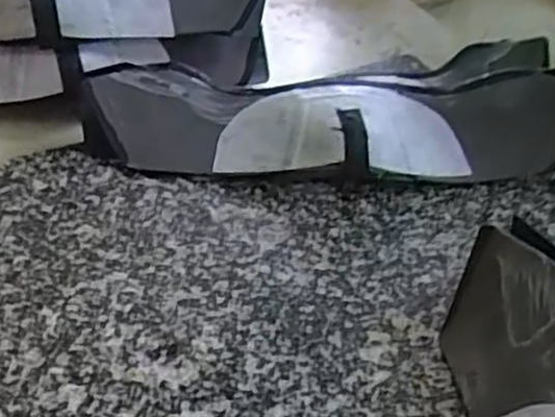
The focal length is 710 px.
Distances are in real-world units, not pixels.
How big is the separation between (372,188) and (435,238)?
0.047 m

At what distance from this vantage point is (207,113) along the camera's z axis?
1.426ft

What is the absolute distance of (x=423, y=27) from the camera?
1.948 feet

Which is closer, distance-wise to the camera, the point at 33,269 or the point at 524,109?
the point at 33,269

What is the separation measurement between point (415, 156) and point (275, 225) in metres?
0.095

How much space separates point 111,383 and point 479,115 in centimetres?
26.9

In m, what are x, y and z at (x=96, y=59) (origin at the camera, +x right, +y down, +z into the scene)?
(-0.115, -0.094, 0.450)

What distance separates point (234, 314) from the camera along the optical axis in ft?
1.155

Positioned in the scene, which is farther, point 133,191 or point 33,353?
point 133,191

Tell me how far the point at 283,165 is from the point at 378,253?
7.4 centimetres

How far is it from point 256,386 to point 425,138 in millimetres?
188

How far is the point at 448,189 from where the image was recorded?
1.407 feet

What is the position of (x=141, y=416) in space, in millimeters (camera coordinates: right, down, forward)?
(-59, 90, 309)

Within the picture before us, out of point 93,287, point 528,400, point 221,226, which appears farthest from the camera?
point 221,226

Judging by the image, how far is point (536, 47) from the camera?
502mm

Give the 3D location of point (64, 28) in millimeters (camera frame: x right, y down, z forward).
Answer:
(-127, -107, 424)

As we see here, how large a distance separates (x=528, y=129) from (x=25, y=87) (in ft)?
1.011

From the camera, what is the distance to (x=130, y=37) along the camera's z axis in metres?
0.451

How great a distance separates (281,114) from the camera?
16.55 inches

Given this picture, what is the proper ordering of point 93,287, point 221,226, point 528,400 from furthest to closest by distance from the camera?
point 221,226, point 93,287, point 528,400

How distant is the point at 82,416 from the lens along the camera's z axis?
30.5cm

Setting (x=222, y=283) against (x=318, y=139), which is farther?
(x=318, y=139)

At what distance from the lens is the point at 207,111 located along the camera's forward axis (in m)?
0.435
